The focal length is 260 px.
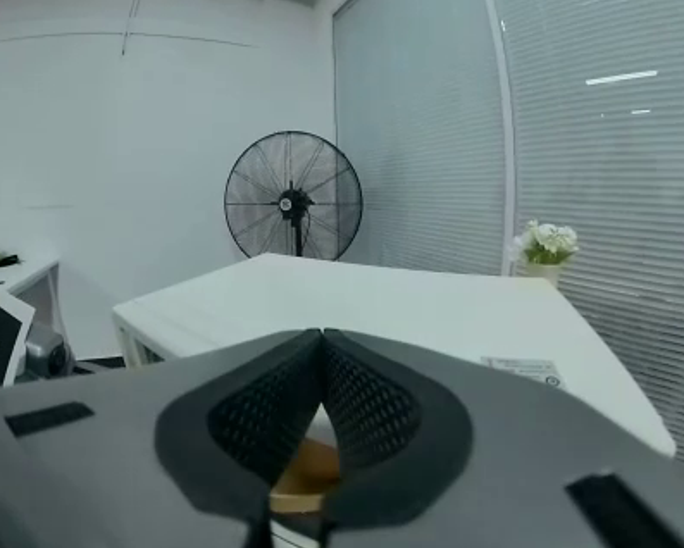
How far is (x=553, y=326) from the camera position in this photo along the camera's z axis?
0.190 metres

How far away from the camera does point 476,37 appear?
0.633 meters

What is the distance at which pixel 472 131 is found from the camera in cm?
79.7

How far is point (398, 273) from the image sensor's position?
0.340 meters

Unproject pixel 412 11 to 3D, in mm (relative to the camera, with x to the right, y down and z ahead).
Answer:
(354, -1164, 781)

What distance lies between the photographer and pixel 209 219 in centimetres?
147.5

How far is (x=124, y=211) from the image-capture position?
120.7 cm

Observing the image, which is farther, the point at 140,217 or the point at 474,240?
the point at 140,217

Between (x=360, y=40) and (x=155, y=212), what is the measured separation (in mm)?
1602

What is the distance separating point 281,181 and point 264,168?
0.119 meters

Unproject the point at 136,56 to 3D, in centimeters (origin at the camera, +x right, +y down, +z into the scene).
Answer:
(-125.2, -122.0, 92.5)

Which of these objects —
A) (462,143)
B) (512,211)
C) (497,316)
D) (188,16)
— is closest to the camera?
(497,316)

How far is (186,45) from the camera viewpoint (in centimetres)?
104.7

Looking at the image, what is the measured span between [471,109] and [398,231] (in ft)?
2.117

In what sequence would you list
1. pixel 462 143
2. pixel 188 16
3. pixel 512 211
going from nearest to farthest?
pixel 512 211
pixel 462 143
pixel 188 16

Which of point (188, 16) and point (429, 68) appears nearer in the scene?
point (429, 68)

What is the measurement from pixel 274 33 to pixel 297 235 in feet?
4.780

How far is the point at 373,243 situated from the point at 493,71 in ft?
3.299

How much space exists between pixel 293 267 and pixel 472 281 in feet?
0.760

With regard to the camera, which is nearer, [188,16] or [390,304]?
[390,304]

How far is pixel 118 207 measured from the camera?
1.180 meters

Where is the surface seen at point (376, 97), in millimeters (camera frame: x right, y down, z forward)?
(194, -905, 1141)

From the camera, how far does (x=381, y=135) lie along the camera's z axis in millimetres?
1187
